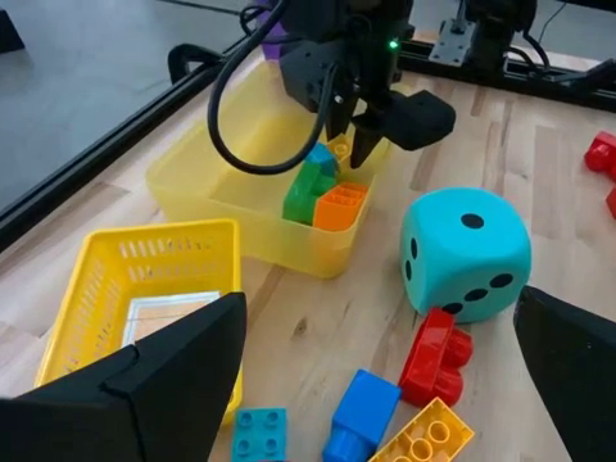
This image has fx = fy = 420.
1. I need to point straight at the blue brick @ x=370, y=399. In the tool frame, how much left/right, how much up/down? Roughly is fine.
Right 6mm, down 130mm
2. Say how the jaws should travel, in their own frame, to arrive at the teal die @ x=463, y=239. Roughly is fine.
Right 74mm, down 47mm, forward 178mm
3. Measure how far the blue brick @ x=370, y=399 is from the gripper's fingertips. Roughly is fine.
Approx. 173mm
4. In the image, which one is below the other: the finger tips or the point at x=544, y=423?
The point at x=544, y=423
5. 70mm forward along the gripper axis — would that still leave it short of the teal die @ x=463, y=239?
Yes
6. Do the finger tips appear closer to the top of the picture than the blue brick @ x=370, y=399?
Yes
